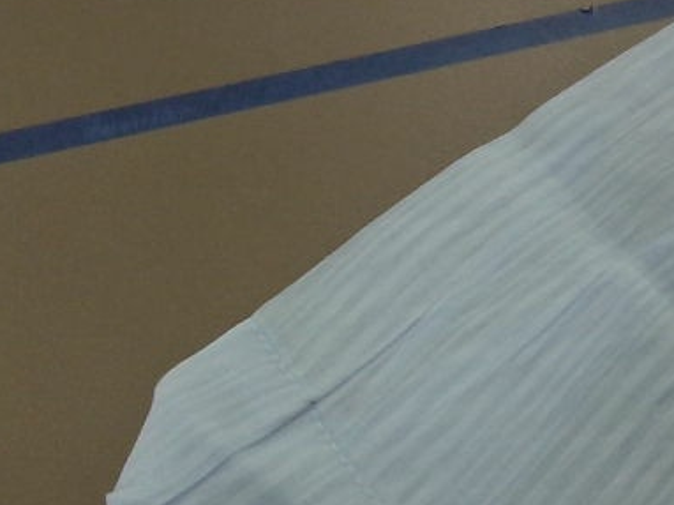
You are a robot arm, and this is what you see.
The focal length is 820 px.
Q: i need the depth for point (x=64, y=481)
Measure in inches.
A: about 7.2 inches
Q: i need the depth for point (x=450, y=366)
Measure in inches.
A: about 7.6 inches
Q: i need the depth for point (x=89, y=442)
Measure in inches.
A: about 7.4 inches
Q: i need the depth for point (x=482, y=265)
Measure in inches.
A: about 8.1 inches
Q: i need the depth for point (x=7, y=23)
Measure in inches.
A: about 9.5 inches
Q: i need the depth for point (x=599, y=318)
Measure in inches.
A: about 7.8 inches
